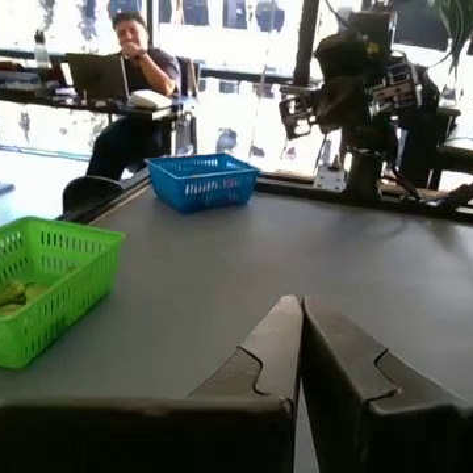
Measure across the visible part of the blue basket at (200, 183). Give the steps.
True size ≈ 15.9 cm
Opposite edges: (153, 186), (255, 179)
Size in pixels = √((255 - 153)² + (186 - 179)²) = 102 px
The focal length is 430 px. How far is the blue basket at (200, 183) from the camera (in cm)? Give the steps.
Depth = focal length · true size / size in pixels = 430 · 15.9 / 102 = 67.0 cm
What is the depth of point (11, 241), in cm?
40.9
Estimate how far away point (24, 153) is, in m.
3.706
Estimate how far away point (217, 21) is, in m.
2.988
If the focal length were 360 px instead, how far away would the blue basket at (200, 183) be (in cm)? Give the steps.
Depth = focal length · true size / size in pixels = 360 · 15.9 / 102 = 56.1 cm
